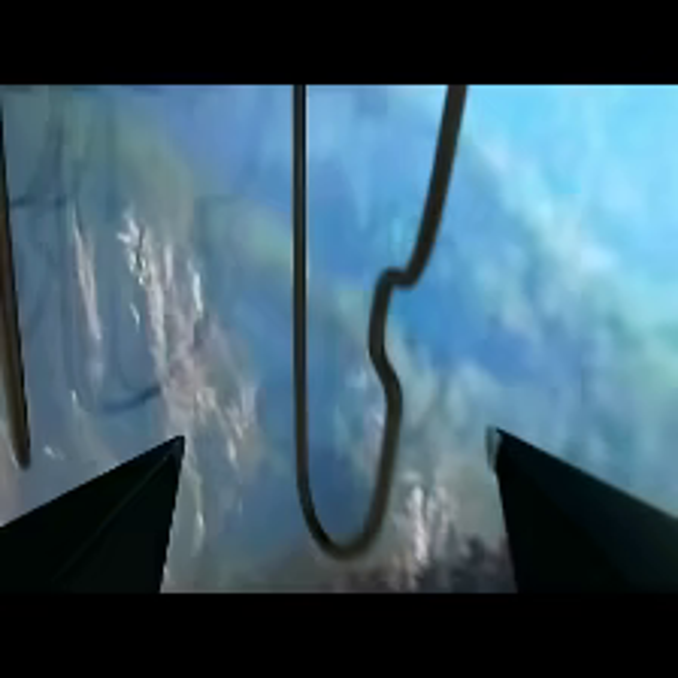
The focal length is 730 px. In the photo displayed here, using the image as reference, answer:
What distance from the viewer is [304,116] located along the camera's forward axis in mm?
254

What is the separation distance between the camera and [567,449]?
0.24 metres

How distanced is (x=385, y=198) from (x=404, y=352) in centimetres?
5.3

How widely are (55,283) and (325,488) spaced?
140mm

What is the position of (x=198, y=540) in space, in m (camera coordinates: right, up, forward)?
(-0.048, -0.077, 0.297)

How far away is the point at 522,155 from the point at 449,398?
0.271 ft

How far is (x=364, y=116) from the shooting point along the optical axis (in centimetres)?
24.7

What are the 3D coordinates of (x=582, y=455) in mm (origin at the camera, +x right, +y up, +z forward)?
(86, -34, 235)

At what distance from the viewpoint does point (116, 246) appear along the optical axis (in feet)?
0.95

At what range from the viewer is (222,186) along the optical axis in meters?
0.27

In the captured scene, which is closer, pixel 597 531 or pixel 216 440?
pixel 597 531

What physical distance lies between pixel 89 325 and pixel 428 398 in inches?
5.61

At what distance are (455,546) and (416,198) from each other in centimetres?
12.2

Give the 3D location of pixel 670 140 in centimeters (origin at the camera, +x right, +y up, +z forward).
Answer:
(10.5, 6.2, 21.6)

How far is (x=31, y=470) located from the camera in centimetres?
32.2

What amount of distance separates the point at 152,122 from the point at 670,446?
21.5 cm

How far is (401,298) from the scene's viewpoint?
25.1 cm

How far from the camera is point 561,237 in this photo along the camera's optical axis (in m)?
0.23

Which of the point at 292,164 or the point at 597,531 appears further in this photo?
the point at 292,164

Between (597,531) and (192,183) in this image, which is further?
(192,183)

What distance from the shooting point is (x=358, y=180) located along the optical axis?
0.25 m
